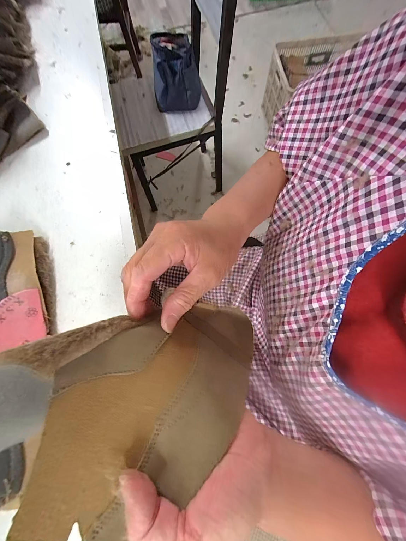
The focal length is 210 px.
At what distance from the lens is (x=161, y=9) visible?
173.9 cm

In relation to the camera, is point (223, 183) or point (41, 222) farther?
point (223, 183)

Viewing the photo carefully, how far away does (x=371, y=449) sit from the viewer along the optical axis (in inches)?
6.84

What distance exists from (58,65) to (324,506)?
2.839 ft

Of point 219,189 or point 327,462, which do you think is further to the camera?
point 219,189

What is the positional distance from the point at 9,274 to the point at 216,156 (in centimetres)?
92.0

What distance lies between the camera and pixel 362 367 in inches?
7.16

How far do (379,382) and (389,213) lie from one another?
0.434 feet

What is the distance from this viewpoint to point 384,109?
16.0cm

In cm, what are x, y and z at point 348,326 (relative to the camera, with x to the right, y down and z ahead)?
(14.0, 5.4, 20.4)

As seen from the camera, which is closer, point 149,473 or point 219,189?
point 149,473

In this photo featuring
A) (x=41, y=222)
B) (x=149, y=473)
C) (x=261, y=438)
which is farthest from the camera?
(x=41, y=222)

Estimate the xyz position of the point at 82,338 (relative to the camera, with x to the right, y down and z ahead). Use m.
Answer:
(-0.079, 0.044, 0.139)

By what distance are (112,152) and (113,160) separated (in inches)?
0.88

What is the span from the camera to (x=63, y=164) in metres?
0.41

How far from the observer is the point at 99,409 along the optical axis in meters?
0.14

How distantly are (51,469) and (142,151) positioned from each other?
3.033 ft

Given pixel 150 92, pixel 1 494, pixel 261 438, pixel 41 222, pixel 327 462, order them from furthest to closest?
pixel 150 92
pixel 41 222
pixel 1 494
pixel 327 462
pixel 261 438

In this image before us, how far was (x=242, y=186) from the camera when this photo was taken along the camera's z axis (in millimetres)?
273

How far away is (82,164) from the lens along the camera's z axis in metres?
0.41

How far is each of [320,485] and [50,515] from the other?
18.9 centimetres

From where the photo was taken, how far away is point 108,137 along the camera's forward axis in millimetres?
429

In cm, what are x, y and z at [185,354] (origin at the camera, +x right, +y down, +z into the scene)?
(-1.4, 7.0, 17.4)
